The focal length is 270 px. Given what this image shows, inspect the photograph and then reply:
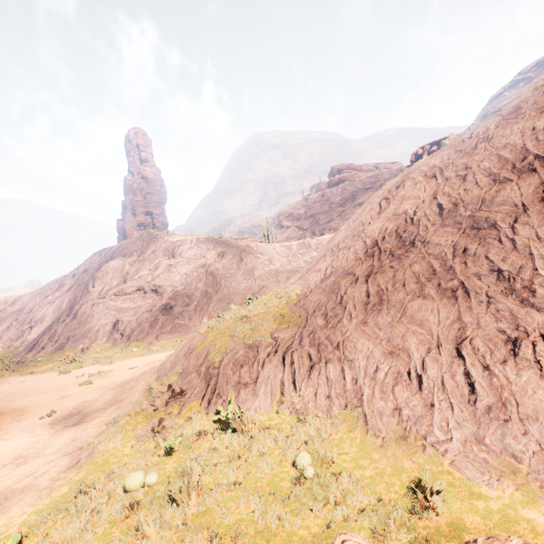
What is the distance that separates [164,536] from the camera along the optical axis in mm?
3926

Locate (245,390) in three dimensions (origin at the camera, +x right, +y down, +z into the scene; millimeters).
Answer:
(-763, 3380, 7754)

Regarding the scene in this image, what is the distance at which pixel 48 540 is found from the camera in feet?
13.9

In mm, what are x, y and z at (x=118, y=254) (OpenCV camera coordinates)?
(-21857, -2482, 38750)

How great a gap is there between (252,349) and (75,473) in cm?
491

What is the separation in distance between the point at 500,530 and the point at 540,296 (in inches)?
161

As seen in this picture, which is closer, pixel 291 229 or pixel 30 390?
pixel 30 390

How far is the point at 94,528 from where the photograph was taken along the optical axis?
4.30 metres

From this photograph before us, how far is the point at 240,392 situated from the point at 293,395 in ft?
5.18

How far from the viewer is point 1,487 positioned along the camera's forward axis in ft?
19.4

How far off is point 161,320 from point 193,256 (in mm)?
7585

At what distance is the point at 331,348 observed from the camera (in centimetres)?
736

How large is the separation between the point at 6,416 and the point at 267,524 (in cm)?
1225

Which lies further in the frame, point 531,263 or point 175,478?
point 531,263

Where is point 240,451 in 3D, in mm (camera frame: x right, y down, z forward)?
(-671, 3785, 5727)

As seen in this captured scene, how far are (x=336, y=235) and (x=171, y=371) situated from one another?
11.5 meters

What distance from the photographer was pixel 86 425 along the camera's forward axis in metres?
8.43

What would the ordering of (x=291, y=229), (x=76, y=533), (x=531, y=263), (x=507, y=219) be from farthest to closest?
(x=291, y=229)
(x=507, y=219)
(x=531, y=263)
(x=76, y=533)

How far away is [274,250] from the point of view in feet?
113

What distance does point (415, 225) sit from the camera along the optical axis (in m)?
8.89

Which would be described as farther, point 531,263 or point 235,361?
point 235,361

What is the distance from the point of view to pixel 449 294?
21.1ft

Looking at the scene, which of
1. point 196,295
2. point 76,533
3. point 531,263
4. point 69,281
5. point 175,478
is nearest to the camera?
point 76,533
